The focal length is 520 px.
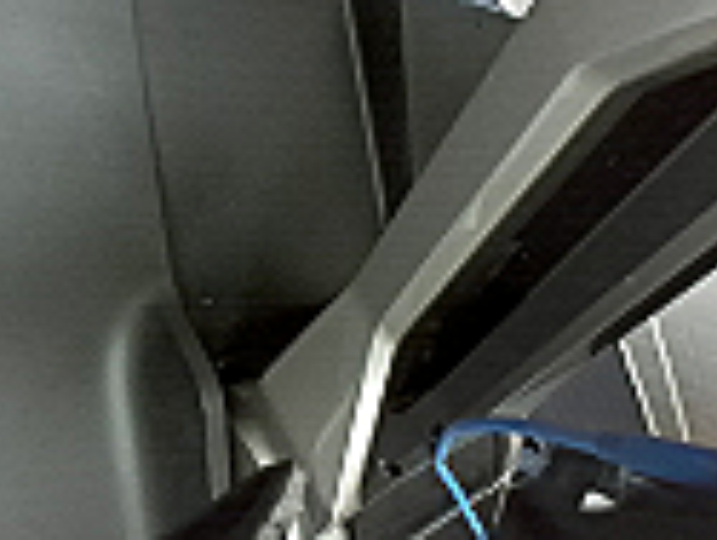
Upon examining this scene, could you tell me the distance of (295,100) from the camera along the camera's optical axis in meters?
0.37

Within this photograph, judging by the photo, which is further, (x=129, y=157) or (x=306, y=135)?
(x=306, y=135)

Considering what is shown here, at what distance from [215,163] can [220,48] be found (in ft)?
0.25

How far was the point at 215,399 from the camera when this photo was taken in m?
0.25

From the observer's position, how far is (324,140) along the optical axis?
382 mm

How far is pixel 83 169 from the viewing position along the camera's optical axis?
0.25 meters

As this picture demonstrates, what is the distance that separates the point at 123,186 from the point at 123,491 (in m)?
0.16

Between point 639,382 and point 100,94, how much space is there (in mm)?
1787

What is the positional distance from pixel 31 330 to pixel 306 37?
0.877 feet

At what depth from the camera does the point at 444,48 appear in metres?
0.41

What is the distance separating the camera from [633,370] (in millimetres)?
1602

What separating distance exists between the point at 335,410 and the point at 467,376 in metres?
0.06

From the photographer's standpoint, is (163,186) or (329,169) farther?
(329,169)

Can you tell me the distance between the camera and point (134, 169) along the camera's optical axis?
0.869ft

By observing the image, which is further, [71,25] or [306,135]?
[306,135]

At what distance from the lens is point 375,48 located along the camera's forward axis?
394 millimetres

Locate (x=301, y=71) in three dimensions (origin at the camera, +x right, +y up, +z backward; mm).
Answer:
(-41, 142, -372)

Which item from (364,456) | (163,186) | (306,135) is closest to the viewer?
(364,456)

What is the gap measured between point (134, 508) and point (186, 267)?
13.8 centimetres

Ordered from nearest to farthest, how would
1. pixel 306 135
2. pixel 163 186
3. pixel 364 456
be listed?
pixel 364 456 → pixel 163 186 → pixel 306 135

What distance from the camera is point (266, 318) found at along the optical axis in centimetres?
35.0

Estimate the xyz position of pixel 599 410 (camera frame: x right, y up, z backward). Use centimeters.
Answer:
(72.7, -42.5, -153.9)

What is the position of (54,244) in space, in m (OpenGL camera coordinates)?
(-0.144, 0.012, -0.242)
